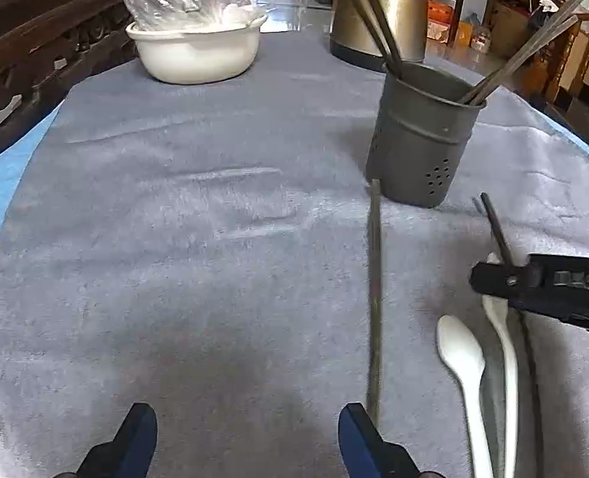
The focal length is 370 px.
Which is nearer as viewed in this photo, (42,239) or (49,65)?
(42,239)

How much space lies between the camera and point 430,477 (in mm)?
70

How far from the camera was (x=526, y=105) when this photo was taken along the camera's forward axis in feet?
1.891

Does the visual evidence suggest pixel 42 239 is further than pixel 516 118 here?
No

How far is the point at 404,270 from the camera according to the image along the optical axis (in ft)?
0.805

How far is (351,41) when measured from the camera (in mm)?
516

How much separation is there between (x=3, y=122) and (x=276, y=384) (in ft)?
1.461

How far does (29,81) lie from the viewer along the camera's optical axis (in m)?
0.369

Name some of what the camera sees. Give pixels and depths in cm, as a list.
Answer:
- brass kettle [407,20]: 47.4 cm
- tablecloth [184,263]: 23.0 cm
- dark grey utensil holder [422,143]: 25.2 cm
- dark chopstick [375,299]: 22.5 cm

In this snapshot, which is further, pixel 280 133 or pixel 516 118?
pixel 516 118

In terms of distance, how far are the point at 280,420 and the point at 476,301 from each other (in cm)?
16.0

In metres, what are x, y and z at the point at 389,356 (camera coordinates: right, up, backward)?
(0.056, -0.065, -0.199)

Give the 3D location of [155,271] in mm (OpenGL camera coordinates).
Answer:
(-89, -19, -224)

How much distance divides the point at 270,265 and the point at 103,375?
12.2 centimetres

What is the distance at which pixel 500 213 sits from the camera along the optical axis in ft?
1.024

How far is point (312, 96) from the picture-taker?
425mm

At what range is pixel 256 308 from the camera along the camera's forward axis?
21.2 centimetres

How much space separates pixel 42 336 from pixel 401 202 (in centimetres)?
27.8
